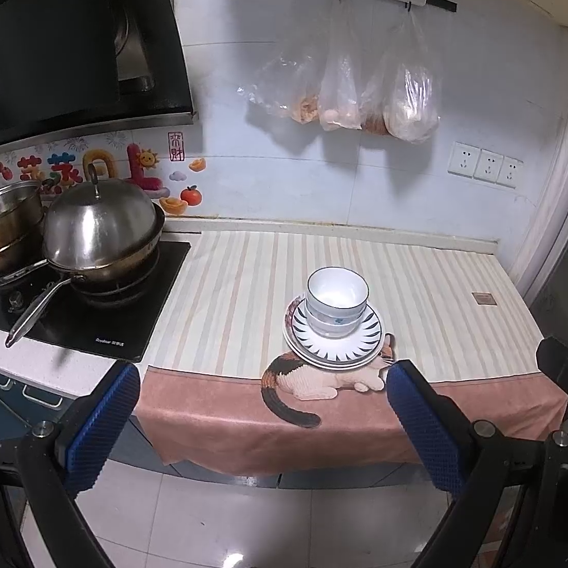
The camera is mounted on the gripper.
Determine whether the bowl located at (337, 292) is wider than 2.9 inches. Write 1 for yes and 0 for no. 1
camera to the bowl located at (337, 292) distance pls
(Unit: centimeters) 60.6 centimeters
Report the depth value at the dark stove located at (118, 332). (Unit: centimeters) 63.0 centimeters
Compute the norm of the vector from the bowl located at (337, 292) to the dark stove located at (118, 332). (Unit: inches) 18.5 inches
